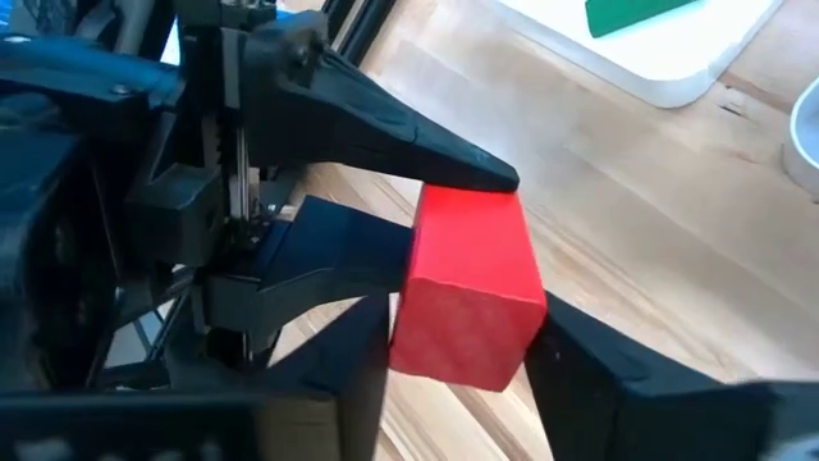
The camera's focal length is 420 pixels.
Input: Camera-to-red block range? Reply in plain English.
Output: Around 8.7 cm.
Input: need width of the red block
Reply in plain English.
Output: Probably around 2.8 cm.
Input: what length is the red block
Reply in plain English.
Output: 5.1 cm or so.
